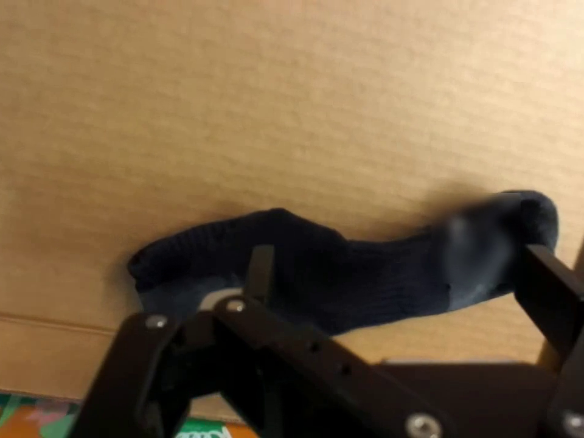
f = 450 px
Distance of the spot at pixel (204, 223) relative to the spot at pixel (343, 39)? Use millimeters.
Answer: 102
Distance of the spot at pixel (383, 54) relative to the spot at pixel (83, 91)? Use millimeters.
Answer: 128
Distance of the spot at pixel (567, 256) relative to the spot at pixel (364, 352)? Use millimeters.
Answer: 116
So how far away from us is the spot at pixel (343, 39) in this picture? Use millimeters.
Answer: 191
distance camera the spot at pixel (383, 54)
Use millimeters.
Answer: 194
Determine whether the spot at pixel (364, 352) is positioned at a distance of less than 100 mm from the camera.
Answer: No
